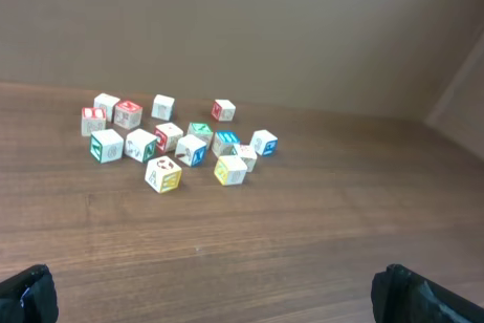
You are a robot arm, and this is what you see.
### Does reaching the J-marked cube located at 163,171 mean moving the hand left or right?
left

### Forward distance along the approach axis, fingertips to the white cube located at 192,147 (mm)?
353 mm

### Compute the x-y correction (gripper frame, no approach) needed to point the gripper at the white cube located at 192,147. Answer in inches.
left 1.5 in, down 4.4 in

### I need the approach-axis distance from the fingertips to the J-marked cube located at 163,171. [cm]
28.1 cm

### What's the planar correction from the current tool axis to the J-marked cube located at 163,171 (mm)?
left 65 mm, down 112 mm

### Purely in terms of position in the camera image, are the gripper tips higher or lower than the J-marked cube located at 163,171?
lower

